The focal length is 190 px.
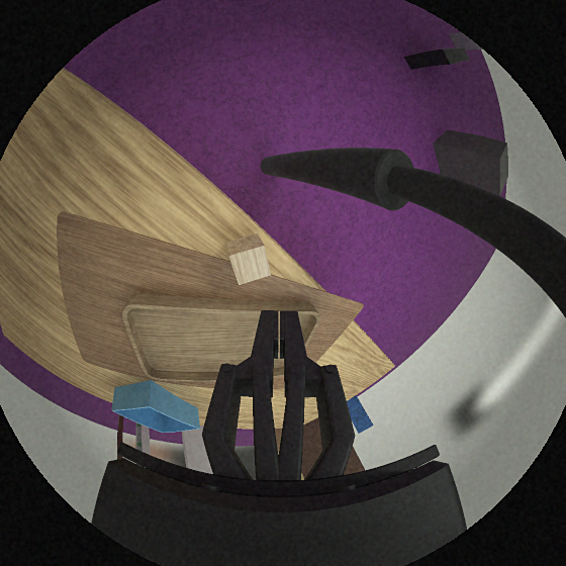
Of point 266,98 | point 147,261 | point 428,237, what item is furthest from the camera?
point 428,237

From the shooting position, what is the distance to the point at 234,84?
47.5 centimetres

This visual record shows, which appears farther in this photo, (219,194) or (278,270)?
(278,270)

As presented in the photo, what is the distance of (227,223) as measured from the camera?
19.6 cm

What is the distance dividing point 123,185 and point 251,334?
0.272 meters

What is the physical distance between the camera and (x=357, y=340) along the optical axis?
43.8cm

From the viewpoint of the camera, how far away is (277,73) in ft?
1.571

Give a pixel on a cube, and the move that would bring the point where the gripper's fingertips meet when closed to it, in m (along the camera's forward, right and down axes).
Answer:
(249, 259), offset (0.060, -0.031, -0.049)

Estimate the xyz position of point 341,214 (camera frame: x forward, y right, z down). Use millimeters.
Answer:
(1002, 328, -385)

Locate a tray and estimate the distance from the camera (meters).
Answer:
(201, 335), 0.267 meters

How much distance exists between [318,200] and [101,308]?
974mm

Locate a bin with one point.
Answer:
(157,401)

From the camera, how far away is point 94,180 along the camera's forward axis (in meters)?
0.110

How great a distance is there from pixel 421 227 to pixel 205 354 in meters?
1.736

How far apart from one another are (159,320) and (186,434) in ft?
4.430

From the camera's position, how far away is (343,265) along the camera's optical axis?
1218mm

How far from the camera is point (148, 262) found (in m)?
0.185

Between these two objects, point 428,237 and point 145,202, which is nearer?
point 145,202

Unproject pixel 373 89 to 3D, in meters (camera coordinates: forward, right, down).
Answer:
(0.582, 0.502, -1.075)

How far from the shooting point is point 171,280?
0.681 ft
